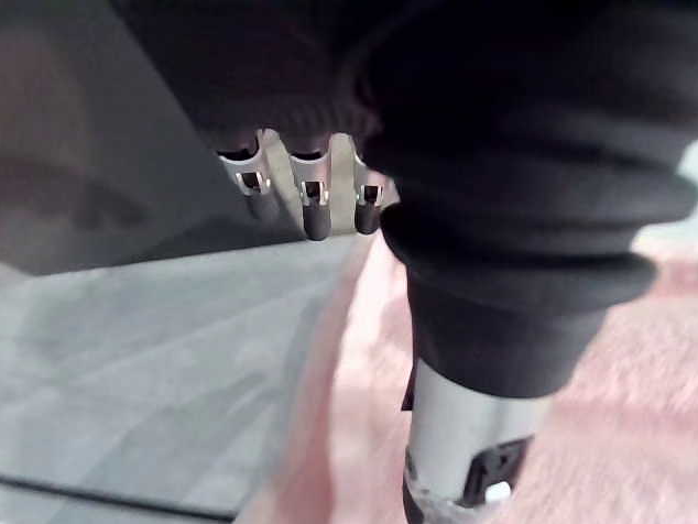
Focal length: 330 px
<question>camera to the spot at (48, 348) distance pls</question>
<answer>Maybe 33.1 centimeters.</answer>
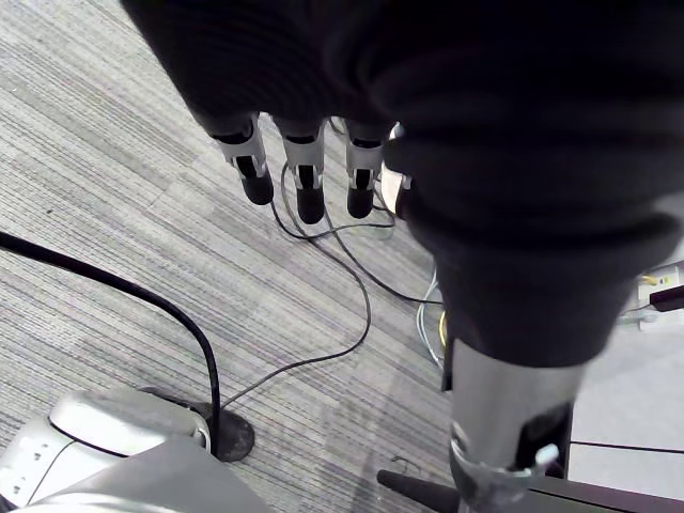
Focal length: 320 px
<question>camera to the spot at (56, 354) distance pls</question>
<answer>Maybe 45.4 centimeters.</answer>
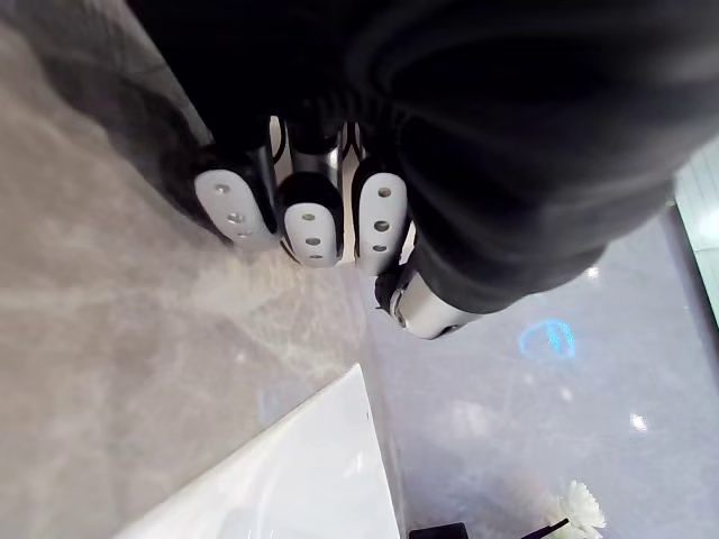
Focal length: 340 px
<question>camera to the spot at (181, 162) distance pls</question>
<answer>Maybe 7.7 centimeters.</answer>
